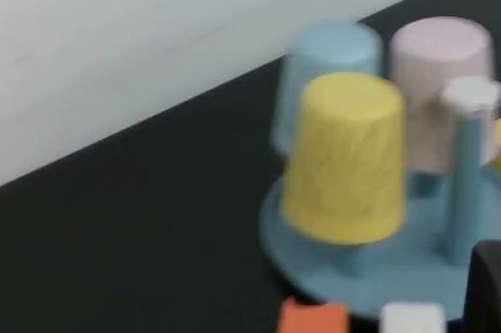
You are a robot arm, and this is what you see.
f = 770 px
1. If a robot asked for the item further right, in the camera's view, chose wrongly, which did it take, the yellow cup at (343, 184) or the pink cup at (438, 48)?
The yellow cup.
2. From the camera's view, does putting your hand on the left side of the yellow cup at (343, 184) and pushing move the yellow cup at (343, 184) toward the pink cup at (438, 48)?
Yes.
